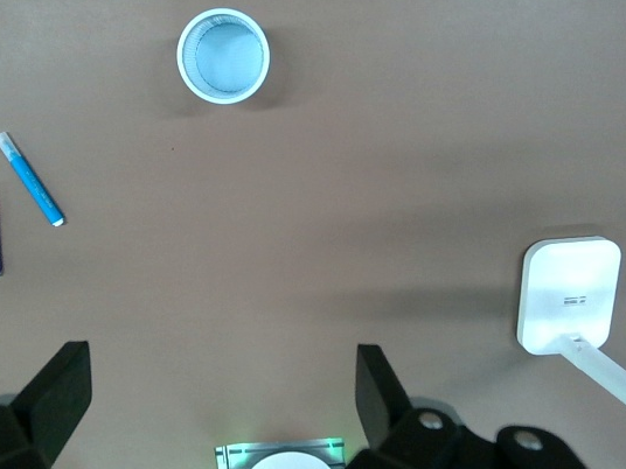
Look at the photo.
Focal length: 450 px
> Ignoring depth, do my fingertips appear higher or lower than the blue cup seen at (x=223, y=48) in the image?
In the image, the fingertips appear lower than the blue cup seen at (x=223, y=48).
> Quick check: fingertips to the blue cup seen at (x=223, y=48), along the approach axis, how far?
Around 0.38 metres to go.
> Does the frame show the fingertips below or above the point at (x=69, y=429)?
In the frame, the fingertips are above the point at (x=69, y=429).
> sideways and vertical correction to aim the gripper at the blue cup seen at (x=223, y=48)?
Adjust 0.03 metres to the left and 0.18 metres up.
